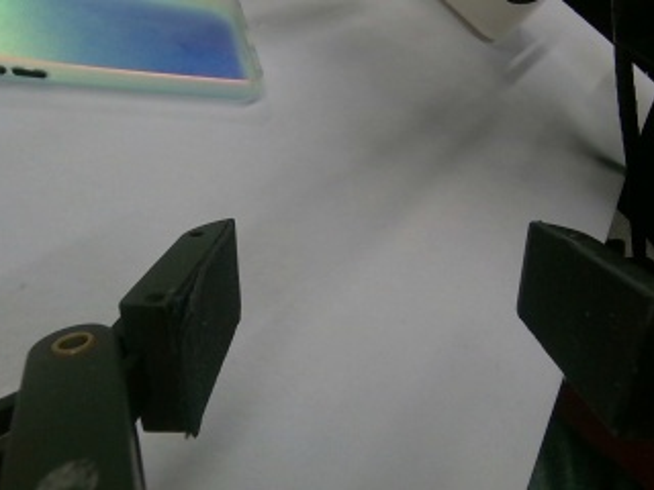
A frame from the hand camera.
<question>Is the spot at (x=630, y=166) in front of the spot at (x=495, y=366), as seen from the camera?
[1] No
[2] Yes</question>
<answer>1</answer>
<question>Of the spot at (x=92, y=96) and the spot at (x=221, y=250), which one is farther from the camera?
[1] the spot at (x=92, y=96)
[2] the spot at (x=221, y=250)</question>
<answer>1</answer>
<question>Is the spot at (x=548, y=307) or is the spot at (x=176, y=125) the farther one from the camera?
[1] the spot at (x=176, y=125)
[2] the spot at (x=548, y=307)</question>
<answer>1</answer>
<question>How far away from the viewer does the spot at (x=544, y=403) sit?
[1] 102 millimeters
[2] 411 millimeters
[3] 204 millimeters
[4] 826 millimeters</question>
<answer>3</answer>
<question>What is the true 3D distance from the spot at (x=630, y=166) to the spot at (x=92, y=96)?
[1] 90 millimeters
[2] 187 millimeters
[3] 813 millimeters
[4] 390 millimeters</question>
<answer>4</answer>
